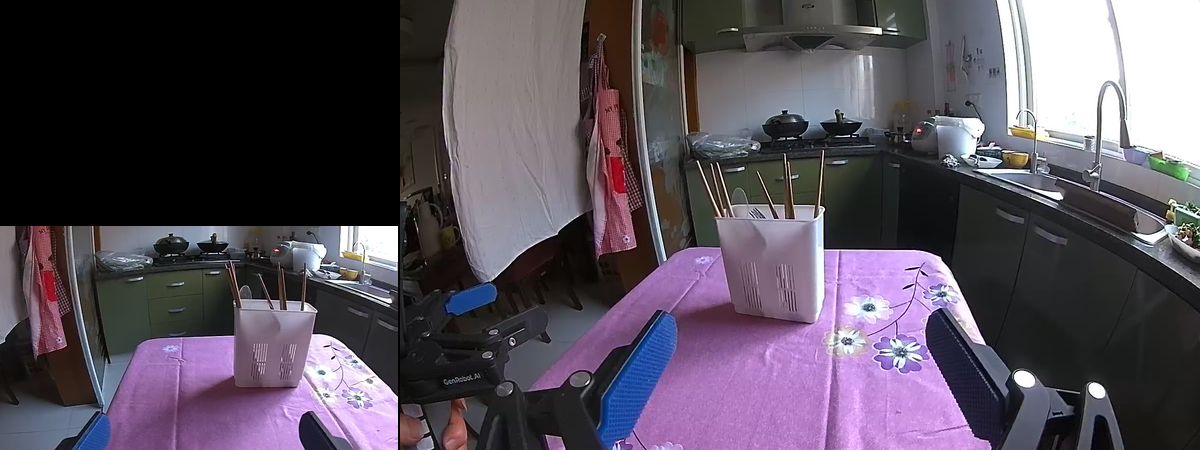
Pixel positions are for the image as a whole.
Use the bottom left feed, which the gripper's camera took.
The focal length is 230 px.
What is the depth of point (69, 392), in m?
1.351
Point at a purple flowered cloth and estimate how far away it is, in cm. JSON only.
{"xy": [229, 442], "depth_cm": 31.6}
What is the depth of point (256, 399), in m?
0.402
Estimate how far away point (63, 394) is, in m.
1.350
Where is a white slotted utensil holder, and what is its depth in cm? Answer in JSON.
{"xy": [274, 345], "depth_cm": 38.6}
